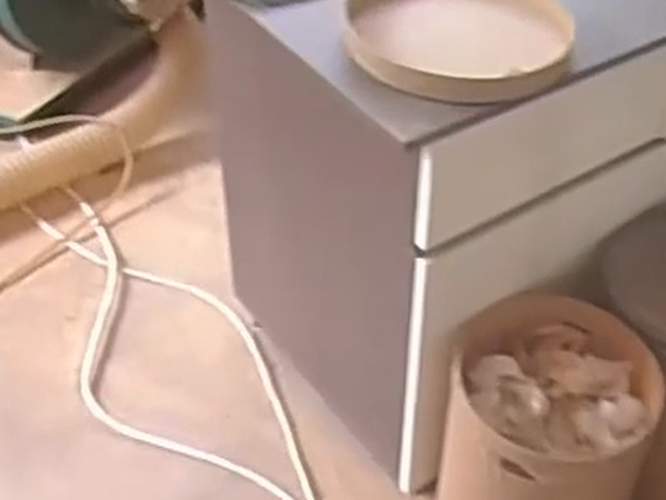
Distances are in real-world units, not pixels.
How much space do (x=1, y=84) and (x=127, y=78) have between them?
31.7cm

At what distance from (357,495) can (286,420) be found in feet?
0.65

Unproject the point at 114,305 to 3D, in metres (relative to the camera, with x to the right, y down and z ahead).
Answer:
(-0.409, 0.103, 1.959)

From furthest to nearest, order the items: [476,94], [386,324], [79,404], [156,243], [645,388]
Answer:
[156,243], [79,404], [386,324], [645,388], [476,94]

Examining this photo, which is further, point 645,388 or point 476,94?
point 645,388

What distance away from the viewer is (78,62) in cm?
240.8

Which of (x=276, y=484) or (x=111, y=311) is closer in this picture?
(x=276, y=484)

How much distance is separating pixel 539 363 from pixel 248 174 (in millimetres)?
607

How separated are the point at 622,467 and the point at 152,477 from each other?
80.2 cm

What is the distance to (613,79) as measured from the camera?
1.31 m

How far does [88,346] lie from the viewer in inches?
74.46

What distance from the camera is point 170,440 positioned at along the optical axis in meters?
1.76

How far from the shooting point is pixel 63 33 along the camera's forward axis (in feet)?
7.49

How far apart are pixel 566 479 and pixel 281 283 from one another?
2.126 ft

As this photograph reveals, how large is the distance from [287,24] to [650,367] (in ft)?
2.20

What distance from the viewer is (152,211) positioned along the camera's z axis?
2156mm

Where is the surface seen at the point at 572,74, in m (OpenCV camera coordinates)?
(0.298, -0.219, 1.185)

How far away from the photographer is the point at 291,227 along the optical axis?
5.603ft

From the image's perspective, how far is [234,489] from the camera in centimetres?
169.9

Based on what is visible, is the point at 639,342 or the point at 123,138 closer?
the point at 639,342

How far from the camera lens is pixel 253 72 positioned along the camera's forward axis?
5.164 ft

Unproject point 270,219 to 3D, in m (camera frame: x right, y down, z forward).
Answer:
(-0.105, -0.054, 1.732)

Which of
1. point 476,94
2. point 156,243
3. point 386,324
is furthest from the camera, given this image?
point 156,243
